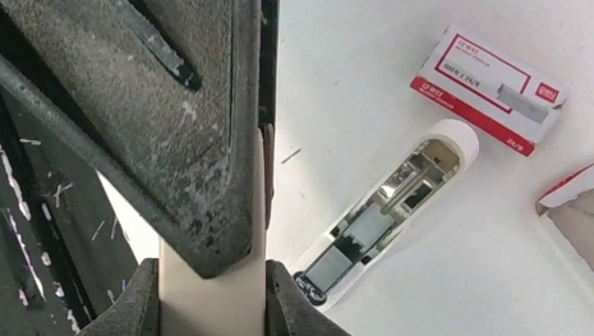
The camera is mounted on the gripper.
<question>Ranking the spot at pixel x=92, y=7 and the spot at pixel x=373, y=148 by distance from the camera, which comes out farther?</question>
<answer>The spot at pixel x=373, y=148</answer>
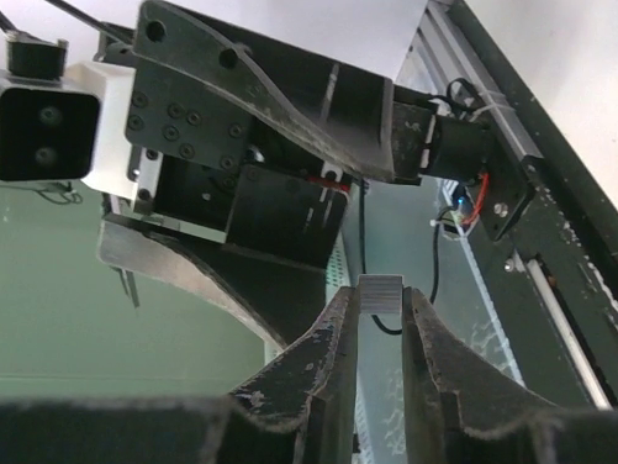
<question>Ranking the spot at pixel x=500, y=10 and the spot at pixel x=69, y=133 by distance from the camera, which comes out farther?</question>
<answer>The spot at pixel x=500, y=10</answer>
